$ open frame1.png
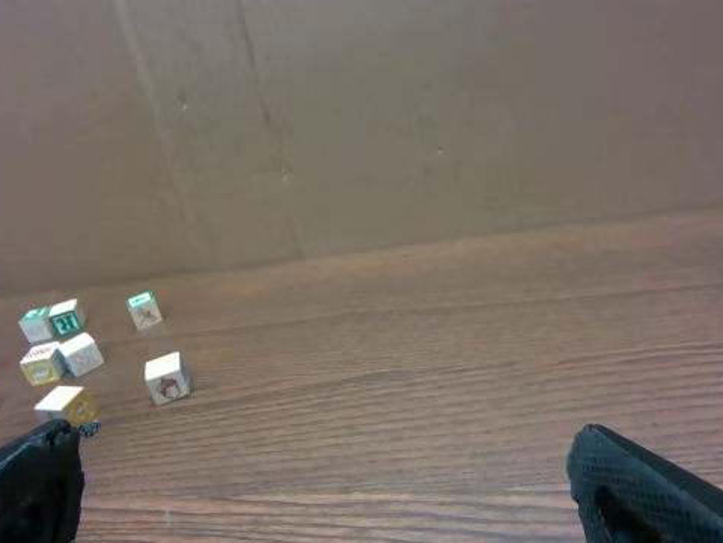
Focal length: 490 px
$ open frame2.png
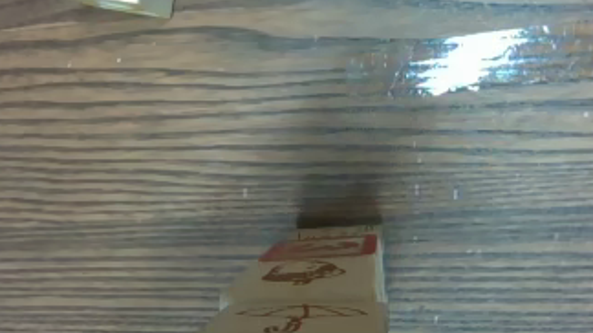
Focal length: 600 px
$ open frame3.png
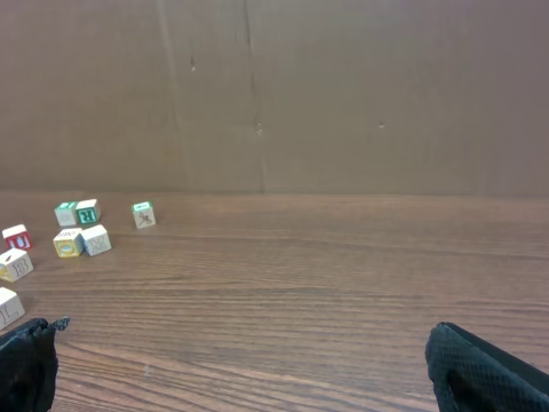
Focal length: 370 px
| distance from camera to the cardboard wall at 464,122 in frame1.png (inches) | 21.9 |
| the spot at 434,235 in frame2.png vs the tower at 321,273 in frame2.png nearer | tower at 321,273 in frame2.png |
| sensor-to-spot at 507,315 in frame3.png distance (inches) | 13.9 |
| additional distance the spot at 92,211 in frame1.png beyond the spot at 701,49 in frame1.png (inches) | 6.2 |
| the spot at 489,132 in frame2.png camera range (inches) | 7.7 |
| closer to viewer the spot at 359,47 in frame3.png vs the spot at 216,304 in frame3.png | spot at 216,304 in frame3.png |
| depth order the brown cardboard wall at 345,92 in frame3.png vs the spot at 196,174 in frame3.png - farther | spot at 196,174 in frame3.png |
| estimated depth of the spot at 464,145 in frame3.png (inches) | 21.9 |
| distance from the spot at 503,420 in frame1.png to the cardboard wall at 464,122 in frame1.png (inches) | 13.7 |
